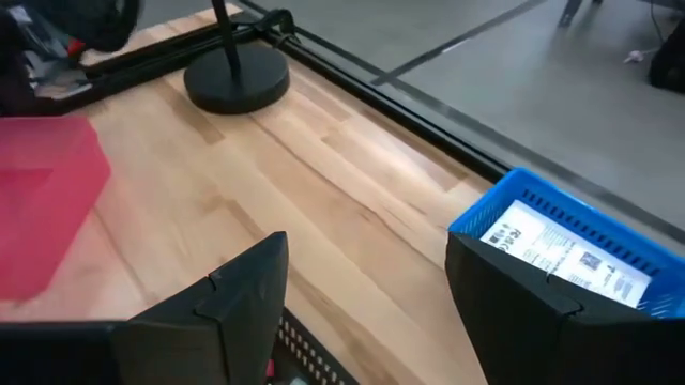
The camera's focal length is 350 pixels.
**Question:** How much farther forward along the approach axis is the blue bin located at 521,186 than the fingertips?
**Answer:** 22.2 cm.

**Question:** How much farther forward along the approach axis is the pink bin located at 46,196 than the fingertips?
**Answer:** 19.3 cm.

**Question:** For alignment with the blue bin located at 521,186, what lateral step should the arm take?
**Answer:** Right by 16.5 cm.

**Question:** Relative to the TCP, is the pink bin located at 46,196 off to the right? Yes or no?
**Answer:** No.

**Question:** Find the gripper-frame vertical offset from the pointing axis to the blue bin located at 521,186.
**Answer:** Down by 5.9 cm.

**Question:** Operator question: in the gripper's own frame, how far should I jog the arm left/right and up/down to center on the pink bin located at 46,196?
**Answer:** Left by 27.7 cm, then down by 5.9 cm.

